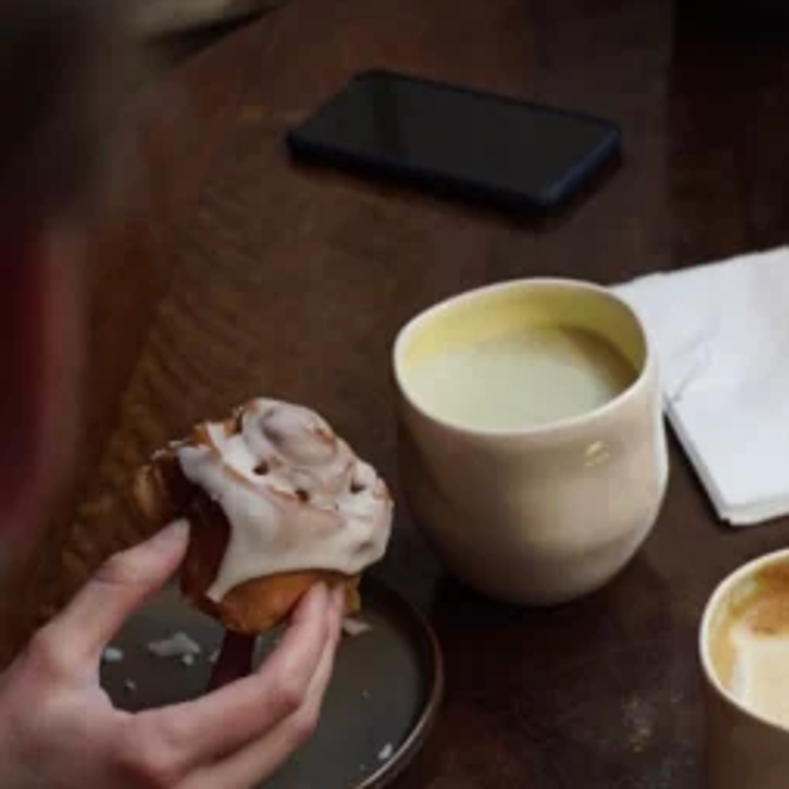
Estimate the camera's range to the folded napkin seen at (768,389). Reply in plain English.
Around 115.9 centimeters.
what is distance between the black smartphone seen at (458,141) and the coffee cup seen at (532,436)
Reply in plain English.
Somewhere around 35.9 centimeters.
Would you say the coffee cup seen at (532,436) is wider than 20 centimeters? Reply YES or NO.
NO
